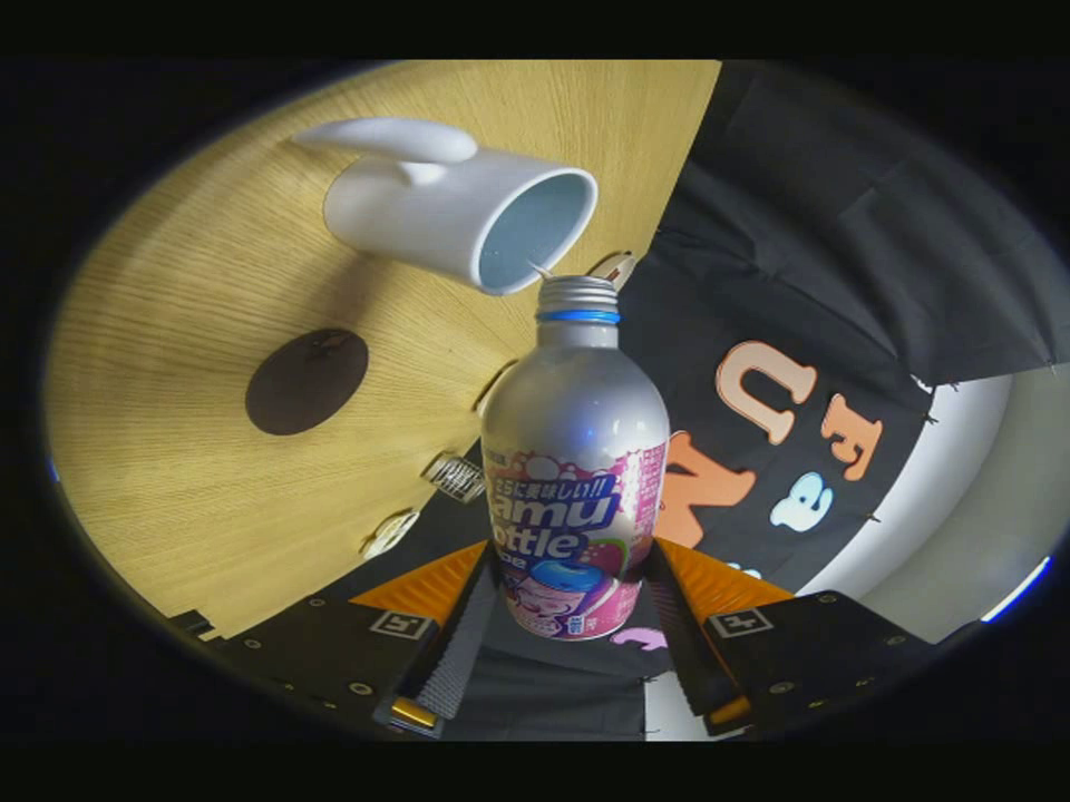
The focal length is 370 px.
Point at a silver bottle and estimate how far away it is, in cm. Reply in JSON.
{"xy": [575, 413], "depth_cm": 10.0}
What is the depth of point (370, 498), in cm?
46.0
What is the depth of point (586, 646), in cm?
85.1
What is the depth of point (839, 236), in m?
0.513
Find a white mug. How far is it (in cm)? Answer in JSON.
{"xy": [446, 204], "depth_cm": 9.9}
